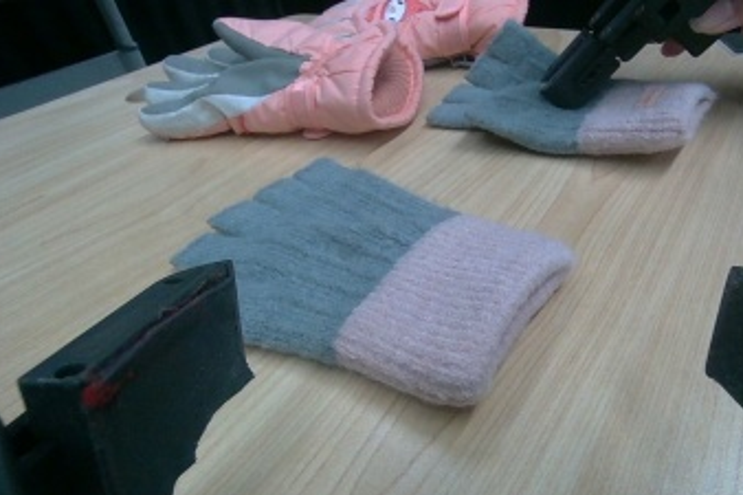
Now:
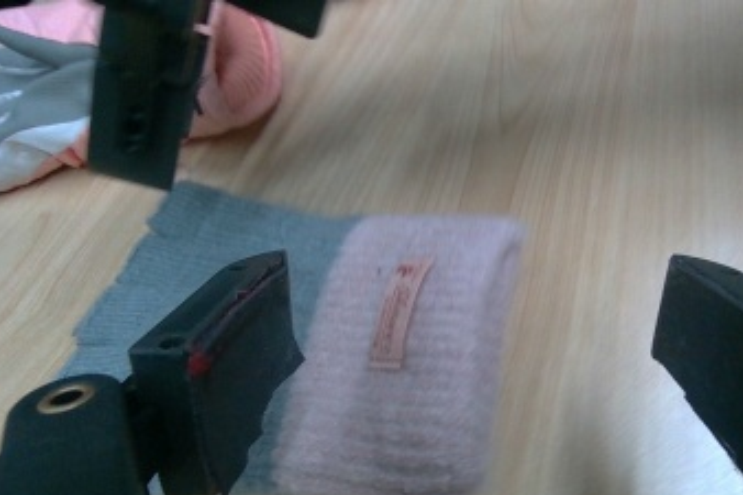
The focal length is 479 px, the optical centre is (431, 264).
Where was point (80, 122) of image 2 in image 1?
[257, 98]
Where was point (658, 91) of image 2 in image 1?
[740, 178]
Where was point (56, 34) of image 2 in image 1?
[263, 39]
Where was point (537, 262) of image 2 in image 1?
[600, 272]
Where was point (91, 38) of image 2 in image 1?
[287, 47]
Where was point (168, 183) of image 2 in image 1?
moved
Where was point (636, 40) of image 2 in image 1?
[728, 141]
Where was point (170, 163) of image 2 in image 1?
moved
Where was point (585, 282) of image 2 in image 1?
[641, 295]
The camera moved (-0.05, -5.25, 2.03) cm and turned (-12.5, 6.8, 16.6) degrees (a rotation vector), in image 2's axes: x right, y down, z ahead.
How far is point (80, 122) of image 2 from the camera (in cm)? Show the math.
Same point in image 1: (257, 98)
Lens distortion: small
Corrected for the turn = (257, 98) rotated by (12.5, -6.8, -16.6) degrees = (104, 34)
Parallax in y = 34 - 122 = -88 px
Pixels from centre = 34 - 264 = -230 px
Depth = (focal length · move down - pixels from centre · move ahead) / parallax = (479 · (-5.25) - (-230) · 2.03) / (-88) = (-2514.75 - (-466.9)) / (-88) = -2047.85 / (-88) = 23.3 cm
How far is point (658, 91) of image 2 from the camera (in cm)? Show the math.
Same point in image 1: (740, 178)
Lens distortion: small
Corrected for the turn = (740, 178) rotated by (12.5, -6.8, -16.6) degrees = (635, -6)
Parallax in y = -6 - 91 = -97 px
Pixels from centre = -6 - 264 = -270 px
Depth = (focal length · move down - pixels from centre · move ahead) / parallax = (479 · (-5.25) - (-270) · 2.03) / (-97) = (-2514.75 - (-548.1)) / (-97) = -1966.65 / (-97) = 20.3 cm
